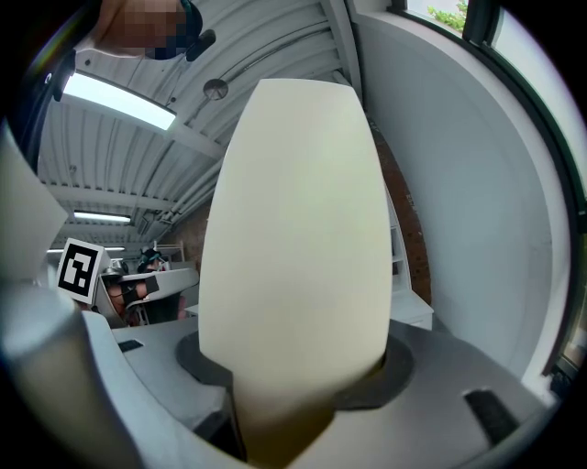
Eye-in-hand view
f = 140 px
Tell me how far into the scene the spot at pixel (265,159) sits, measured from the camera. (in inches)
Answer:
2.7 in from the camera.
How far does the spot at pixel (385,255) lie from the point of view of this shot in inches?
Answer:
Looks like 2.2 in.
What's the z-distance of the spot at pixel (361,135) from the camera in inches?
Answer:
It's 2.7 in away.
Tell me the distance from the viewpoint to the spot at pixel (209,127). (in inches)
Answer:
It's roughly 54.3 in from the lens.
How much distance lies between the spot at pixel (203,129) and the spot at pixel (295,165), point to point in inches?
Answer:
My estimate is 87.7 in.
